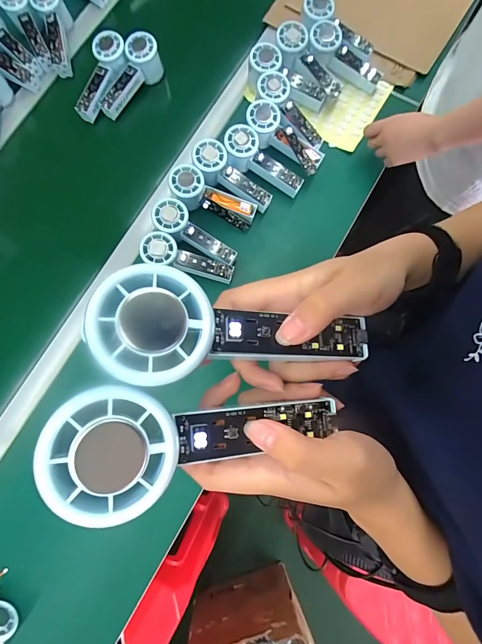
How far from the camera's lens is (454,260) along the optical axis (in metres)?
0.256

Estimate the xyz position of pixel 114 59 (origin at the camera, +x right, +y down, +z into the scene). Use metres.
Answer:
(-0.225, -0.466, 0.598)

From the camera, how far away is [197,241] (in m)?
0.553

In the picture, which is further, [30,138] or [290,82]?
[30,138]

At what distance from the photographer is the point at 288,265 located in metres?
0.607

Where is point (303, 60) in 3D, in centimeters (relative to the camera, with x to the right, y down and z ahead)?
(11.2, -46.8, 60.5)

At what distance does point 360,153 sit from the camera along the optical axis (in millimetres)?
615

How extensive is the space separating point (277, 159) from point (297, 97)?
0.134m

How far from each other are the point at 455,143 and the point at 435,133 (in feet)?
0.101

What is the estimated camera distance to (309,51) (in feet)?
1.971

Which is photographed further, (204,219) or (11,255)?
(11,255)

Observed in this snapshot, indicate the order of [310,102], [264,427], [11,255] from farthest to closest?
[11,255] > [310,102] > [264,427]

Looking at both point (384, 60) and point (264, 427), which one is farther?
point (384, 60)

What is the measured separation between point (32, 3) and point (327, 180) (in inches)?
24.54

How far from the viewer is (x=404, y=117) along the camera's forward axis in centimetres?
52.5

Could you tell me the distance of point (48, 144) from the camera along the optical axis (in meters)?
0.731

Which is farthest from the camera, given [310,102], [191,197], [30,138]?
[30,138]

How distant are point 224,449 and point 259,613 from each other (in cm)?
104.2

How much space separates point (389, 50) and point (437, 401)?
1.864 metres

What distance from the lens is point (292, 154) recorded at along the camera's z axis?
0.599 metres

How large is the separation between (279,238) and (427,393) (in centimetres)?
42.9

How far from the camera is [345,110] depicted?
2.081 feet

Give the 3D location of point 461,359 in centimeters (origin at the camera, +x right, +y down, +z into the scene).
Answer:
(14.0, 2.4, 21.4)
